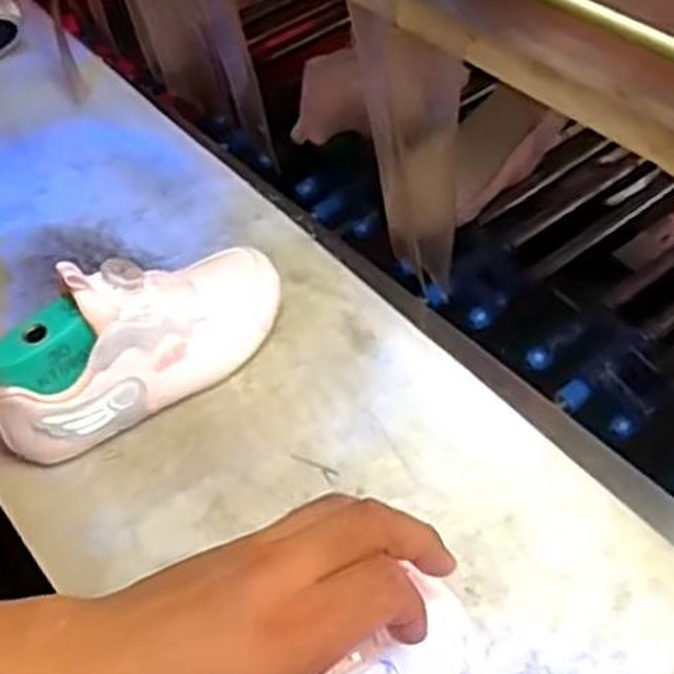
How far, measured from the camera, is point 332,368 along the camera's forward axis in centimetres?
59.5

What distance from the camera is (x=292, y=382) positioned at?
593mm

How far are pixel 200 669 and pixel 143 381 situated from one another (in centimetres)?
26.5

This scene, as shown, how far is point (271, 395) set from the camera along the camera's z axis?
1.932 ft

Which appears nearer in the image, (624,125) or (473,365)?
(624,125)

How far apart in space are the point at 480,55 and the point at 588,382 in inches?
9.36

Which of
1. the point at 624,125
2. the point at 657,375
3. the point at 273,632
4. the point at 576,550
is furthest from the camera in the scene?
the point at 657,375

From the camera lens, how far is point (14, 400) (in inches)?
20.90

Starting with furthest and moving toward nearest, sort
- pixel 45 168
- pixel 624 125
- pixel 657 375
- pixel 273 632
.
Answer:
1. pixel 45 168
2. pixel 657 375
3. pixel 624 125
4. pixel 273 632

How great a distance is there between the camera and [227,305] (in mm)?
605

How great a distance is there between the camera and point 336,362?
598mm

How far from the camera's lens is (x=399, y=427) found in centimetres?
56.0

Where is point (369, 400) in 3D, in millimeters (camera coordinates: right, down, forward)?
(21, 40, 576)

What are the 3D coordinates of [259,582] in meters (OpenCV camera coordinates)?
(-0.028, 0.090, 0.333)

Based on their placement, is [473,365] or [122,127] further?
[122,127]

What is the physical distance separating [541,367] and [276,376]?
186mm

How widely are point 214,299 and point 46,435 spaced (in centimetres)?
13.5

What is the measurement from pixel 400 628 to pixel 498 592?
0.130 m

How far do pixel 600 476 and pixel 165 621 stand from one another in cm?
28.6

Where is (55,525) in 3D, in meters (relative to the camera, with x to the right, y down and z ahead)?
(-0.163, 0.109, 0.536)

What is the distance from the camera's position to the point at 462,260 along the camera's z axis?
2.297ft

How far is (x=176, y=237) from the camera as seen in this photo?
2.358 ft

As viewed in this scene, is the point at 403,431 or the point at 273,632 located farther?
the point at 403,431
